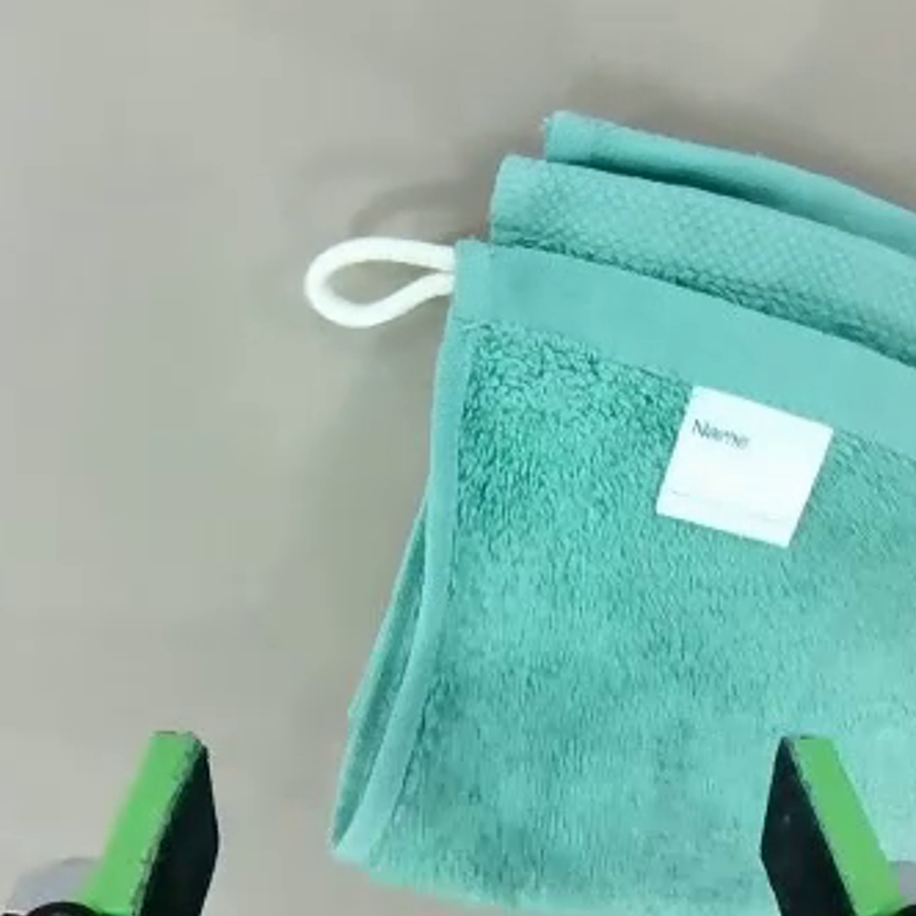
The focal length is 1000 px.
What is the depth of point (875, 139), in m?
0.20
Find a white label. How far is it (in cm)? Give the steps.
Location: (743, 464)
Opposite edges: (673, 447), (810, 491)
Size in the image = sqrt((810 - 673)^2 + (491 - 447)^2) = 144 px
Actual size: about 3.0 cm
Depth = focal length * actual size / size in the image = 1000 * 3.0 / 144 = 20.8 cm
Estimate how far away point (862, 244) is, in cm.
18.0
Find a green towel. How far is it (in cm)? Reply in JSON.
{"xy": [591, 677], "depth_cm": 22.4}
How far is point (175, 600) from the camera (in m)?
0.26
